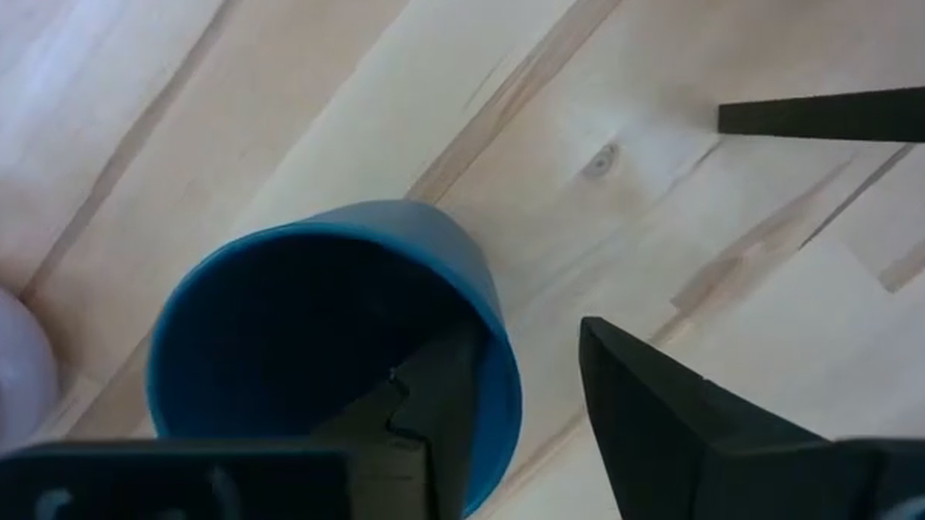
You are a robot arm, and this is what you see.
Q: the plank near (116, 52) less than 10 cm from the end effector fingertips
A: Nope.
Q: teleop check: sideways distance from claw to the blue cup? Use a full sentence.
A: Centering the tool tip on the blue cup calls for a sideways translation of 6.8 cm left.
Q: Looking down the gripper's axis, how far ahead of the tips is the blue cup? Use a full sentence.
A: Along the gripper's pointing direction, the blue cup lies ahead of the fingertips by 5.9 cm.
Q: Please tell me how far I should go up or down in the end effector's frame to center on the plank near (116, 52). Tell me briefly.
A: Move the gripper 6.2 cm up.
